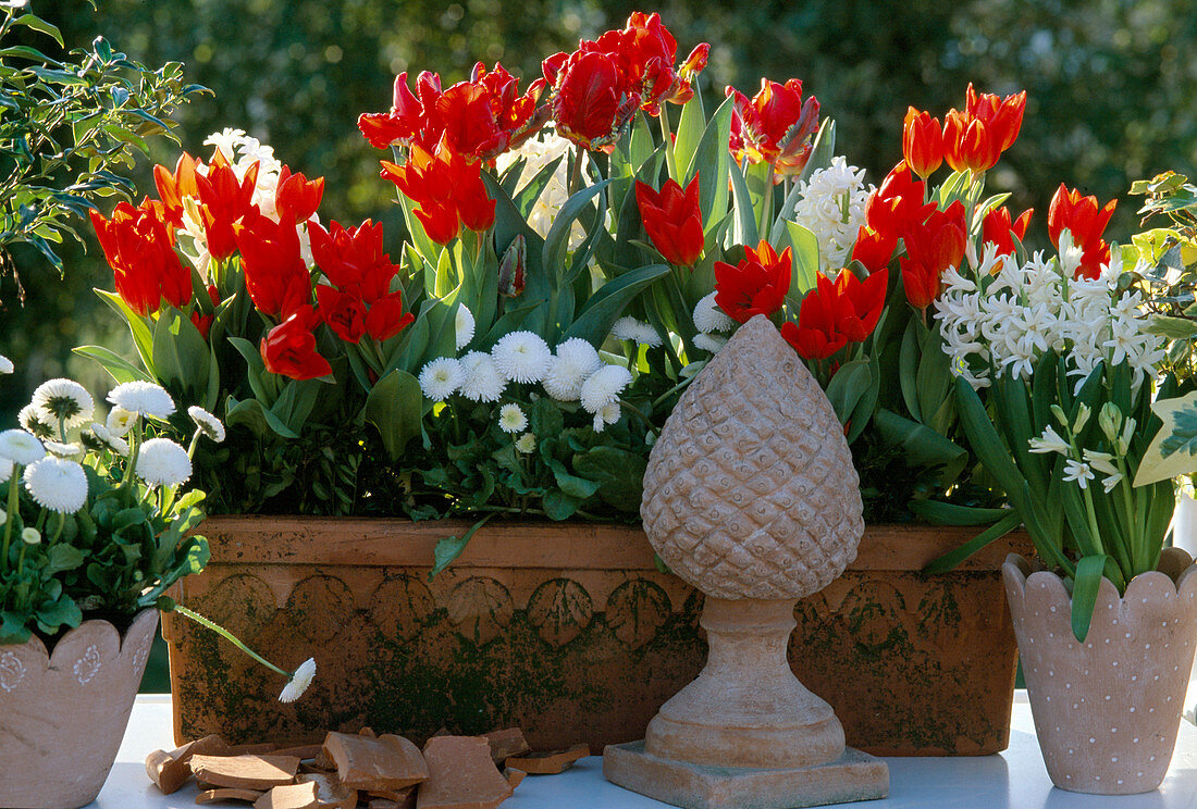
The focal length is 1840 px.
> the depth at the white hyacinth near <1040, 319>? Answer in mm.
1207
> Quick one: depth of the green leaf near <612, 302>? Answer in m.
1.321
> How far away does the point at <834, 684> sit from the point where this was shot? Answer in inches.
51.3
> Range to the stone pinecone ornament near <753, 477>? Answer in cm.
114.2
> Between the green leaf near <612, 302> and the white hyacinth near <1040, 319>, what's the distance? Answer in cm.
30.3
